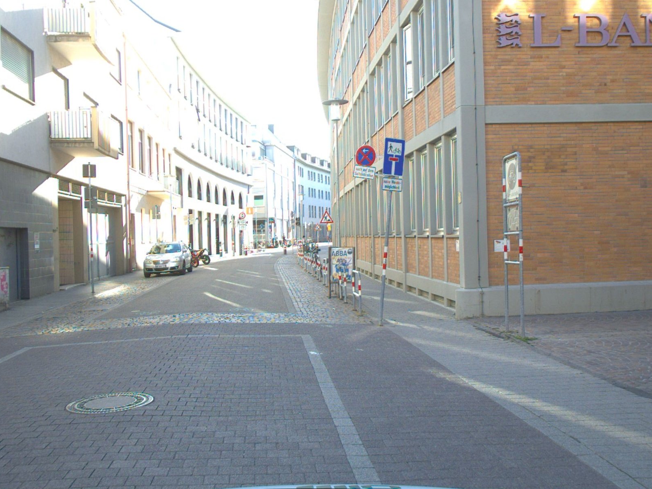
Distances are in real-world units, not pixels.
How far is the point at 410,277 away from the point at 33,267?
10611 mm

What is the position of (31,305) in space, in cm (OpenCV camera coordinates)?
(-773, 152, 1714)

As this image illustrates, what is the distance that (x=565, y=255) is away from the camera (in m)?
12.2

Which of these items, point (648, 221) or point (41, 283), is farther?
point (41, 283)

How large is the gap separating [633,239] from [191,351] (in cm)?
864

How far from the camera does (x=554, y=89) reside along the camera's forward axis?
40.7 ft

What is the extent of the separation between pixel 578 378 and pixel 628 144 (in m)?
7.00

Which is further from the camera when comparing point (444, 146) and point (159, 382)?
point (444, 146)

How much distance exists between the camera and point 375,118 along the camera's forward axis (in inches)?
872

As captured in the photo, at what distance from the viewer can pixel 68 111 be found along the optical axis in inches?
875

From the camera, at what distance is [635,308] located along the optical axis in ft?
40.6

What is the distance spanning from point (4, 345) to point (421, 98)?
10.2 meters

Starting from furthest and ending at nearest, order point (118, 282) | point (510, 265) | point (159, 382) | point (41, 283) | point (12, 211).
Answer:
1. point (118, 282)
2. point (41, 283)
3. point (12, 211)
4. point (510, 265)
5. point (159, 382)

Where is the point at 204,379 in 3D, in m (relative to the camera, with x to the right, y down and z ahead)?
(-1.30, 1.39, 7.06)

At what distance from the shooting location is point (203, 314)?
13061 mm

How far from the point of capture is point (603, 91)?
12498 mm

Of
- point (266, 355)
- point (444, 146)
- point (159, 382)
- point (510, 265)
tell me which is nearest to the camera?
point (159, 382)

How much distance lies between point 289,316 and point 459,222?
3763 mm

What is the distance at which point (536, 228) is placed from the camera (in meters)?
12.4

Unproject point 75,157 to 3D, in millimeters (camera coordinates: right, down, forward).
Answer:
(-8549, -2847, 22280)

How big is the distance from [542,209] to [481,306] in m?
2.13

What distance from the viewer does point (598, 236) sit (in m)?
12.5

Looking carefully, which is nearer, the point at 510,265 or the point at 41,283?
the point at 510,265
